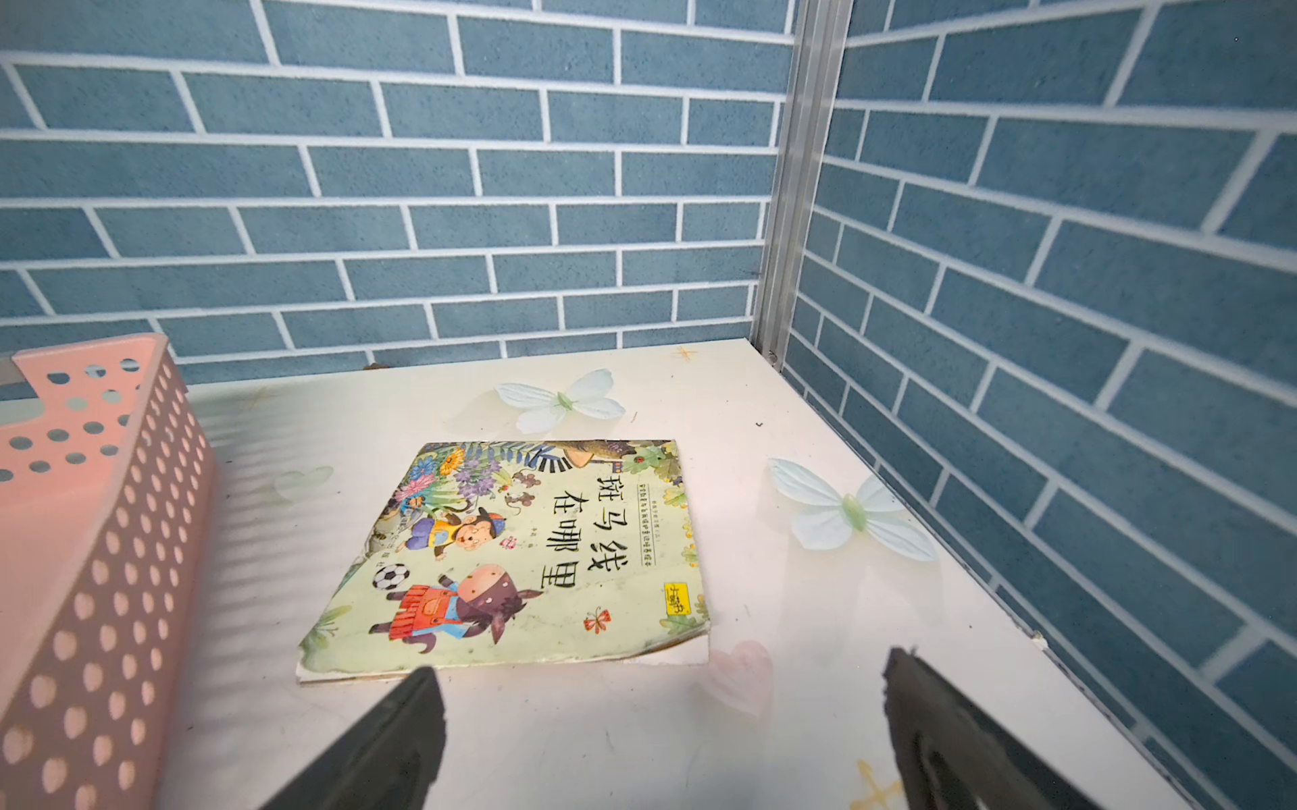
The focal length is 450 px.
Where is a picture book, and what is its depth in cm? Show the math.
Position in the image: (518, 553)
Endpoints: (353, 564), (694, 538)
Span in pixels = sqrt((694 - 353)^2 + (564 - 538)^2) = 342 px
Real span ≈ 19.0 cm
Depth = focal length * real span / span in pixels = 450 * 19.0 / 342 = 25.0 cm
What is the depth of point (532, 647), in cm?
21.4
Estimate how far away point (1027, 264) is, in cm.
26.9
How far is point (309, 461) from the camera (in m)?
0.320
